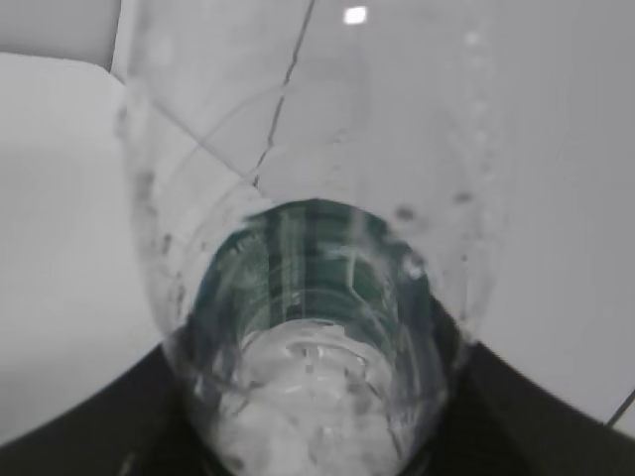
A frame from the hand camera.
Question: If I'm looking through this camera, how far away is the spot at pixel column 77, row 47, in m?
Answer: 0.784 metres

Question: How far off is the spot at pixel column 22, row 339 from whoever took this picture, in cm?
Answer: 29.3 centimetres

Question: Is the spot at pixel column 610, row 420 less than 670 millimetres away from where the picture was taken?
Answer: yes

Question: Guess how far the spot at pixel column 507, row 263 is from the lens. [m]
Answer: 0.402 metres

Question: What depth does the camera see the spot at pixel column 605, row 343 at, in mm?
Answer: 363 millimetres

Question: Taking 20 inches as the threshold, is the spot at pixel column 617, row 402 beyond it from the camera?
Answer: no

